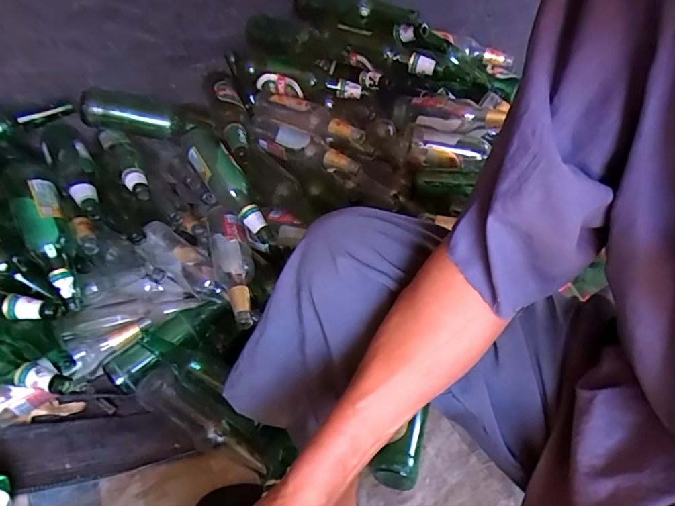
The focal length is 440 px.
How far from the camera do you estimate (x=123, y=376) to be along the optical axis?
72.6 cm

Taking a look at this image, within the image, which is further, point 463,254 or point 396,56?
point 396,56

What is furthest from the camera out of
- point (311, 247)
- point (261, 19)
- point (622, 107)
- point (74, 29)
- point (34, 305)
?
point (261, 19)

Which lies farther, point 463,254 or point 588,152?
point 463,254

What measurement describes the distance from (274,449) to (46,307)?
1.302 feet

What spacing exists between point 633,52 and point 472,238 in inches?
5.73

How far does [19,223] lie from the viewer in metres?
0.725

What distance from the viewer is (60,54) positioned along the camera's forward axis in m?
0.744

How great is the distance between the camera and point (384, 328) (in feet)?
1.114

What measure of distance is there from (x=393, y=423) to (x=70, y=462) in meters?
0.595

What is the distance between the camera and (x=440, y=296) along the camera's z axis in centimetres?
31.8

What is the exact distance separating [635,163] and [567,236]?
0.053 m

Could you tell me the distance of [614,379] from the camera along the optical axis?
1.057ft

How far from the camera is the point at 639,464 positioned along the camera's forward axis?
0.923ft

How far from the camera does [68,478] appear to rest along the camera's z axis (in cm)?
66.3

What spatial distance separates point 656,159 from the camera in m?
0.204

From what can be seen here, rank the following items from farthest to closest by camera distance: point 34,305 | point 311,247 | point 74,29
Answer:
point 74,29, point 34,305, point 311,247

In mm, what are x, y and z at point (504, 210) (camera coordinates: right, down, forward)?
(103, -26, 263)

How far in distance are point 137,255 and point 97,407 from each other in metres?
0.263

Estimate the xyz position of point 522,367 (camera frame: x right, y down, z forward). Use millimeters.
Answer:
(159, 98, 369)

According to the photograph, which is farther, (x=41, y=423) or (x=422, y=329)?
(x=41, y=423)

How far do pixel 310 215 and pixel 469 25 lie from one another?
76.0 cm

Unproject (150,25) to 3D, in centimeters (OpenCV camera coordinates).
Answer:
(-32.8, -40.2, 78.4)
